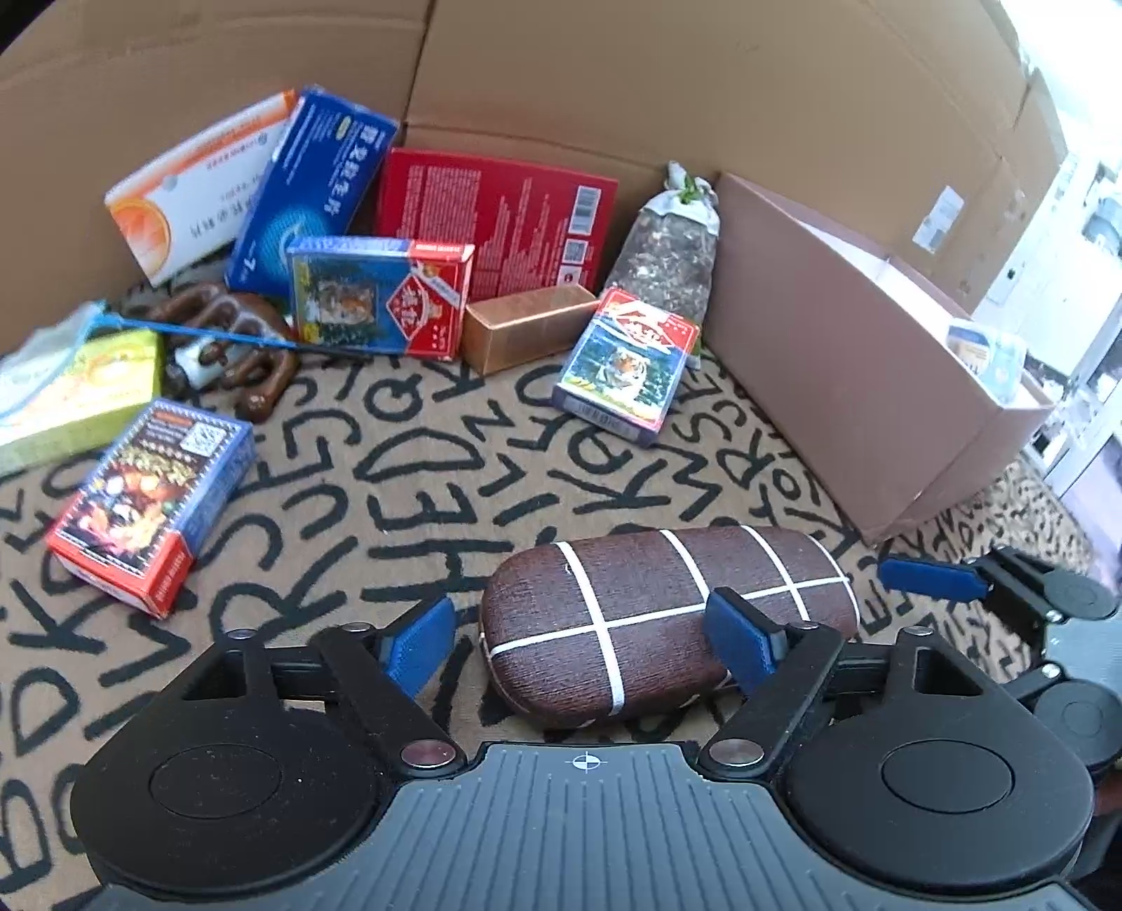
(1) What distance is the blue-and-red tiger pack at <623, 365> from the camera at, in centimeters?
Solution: 28 centimeters
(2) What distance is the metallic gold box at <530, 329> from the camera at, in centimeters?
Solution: 26 centimeters
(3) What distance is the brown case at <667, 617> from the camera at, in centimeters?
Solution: 15 centimeters
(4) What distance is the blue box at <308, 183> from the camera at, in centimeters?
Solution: 20 centimeters
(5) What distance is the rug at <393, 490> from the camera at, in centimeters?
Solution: 20 centimeters
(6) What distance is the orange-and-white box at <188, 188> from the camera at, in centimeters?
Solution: 18 centimeters
